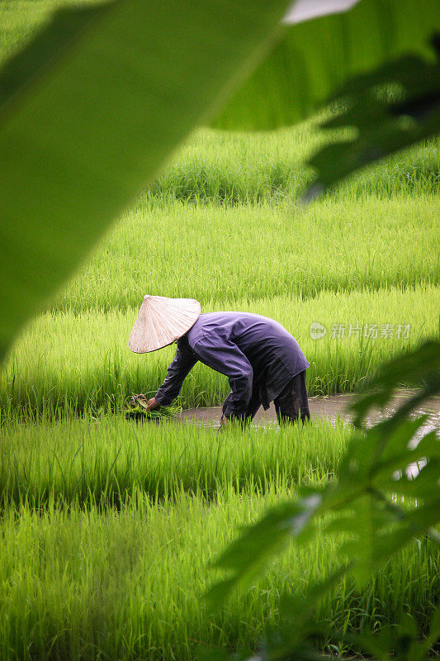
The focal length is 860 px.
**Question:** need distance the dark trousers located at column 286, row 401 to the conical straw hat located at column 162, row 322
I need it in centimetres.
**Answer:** Roughly 78.2 centimetres.

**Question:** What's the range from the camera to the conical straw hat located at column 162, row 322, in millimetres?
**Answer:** 4384 millimetres.

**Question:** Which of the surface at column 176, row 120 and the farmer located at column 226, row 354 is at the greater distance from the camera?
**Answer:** It's the farmer located at column 226, row 354.

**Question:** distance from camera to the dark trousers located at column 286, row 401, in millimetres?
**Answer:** Somewhere near 4538 millimetres.

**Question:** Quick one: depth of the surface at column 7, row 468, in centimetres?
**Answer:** About 369.2 centimetres.

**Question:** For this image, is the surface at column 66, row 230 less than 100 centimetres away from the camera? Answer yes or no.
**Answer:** No.

